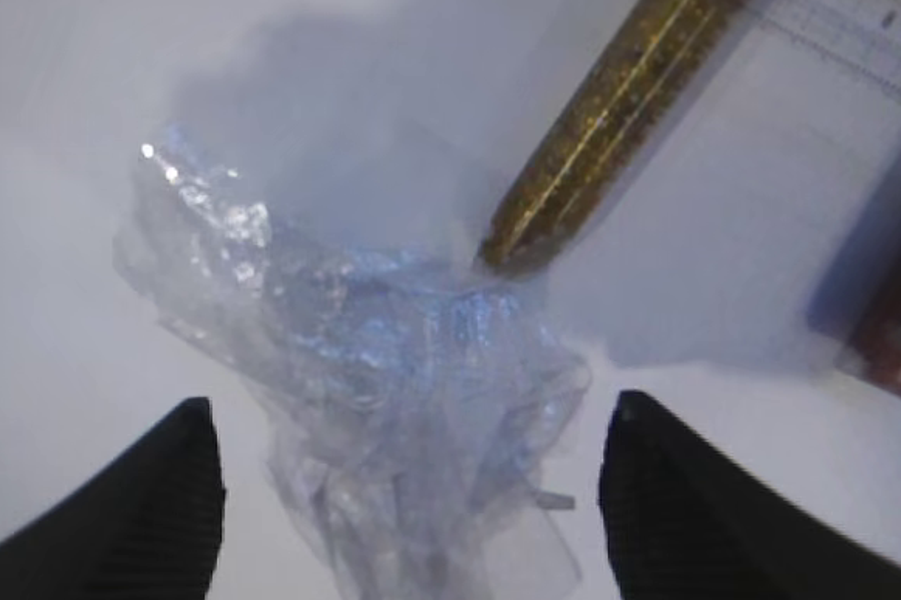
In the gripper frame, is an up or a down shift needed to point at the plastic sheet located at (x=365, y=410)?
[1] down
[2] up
1
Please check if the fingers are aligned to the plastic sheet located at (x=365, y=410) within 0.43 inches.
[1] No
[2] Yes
1
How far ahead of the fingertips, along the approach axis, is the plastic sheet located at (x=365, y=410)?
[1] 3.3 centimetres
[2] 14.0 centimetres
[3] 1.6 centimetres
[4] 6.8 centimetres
1
